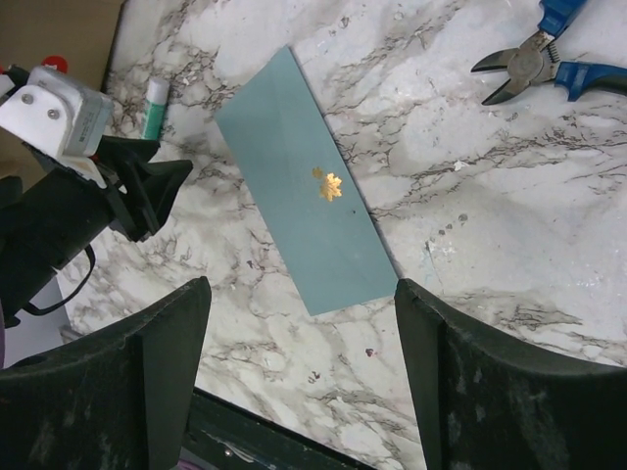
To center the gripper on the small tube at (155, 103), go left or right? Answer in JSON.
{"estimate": "left"}
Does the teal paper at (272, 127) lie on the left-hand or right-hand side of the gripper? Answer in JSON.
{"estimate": "left"}
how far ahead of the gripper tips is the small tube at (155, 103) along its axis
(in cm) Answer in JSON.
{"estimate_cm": 28.7}
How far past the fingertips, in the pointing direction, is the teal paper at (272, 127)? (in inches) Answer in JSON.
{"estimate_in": 8.4}
